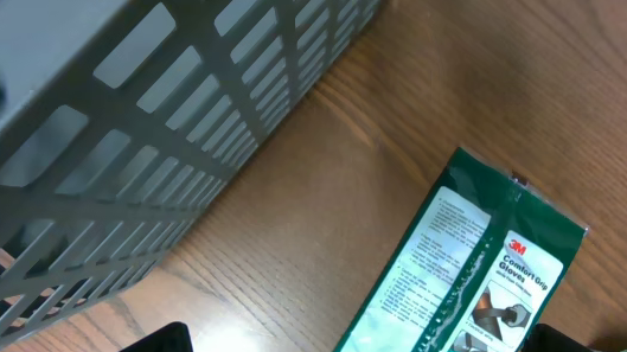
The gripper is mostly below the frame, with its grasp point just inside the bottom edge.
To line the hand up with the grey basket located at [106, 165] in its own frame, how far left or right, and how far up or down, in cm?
left by 8.3, then up by 2.9

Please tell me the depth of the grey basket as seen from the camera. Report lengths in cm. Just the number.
12.9

